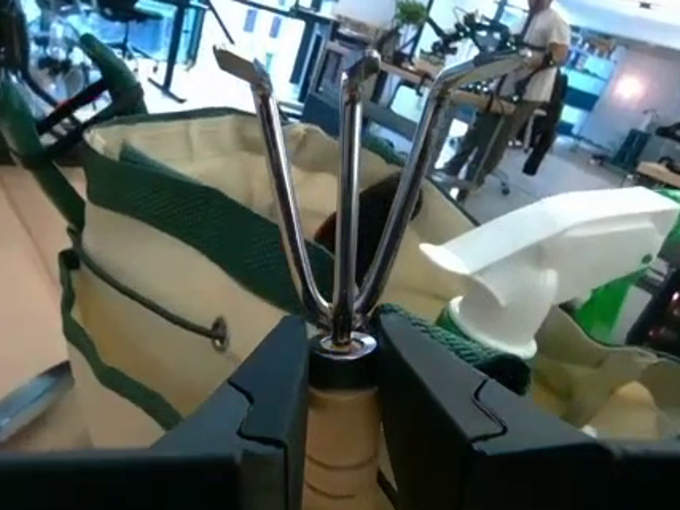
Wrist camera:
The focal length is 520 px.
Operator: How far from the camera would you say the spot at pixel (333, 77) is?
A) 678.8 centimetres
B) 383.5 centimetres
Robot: B) 383.5 centimetres
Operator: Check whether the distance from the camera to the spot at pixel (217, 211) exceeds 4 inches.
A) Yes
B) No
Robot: A) Yes
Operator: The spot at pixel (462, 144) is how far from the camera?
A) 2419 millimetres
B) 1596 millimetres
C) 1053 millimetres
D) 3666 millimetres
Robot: D) 3666 millimetres
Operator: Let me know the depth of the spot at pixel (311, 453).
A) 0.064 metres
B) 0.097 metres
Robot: B) 0.097 metres
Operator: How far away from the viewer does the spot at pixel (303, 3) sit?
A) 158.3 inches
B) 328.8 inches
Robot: A) 158.3 inches
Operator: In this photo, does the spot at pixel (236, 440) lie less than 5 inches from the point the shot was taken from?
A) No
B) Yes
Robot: B) Yes
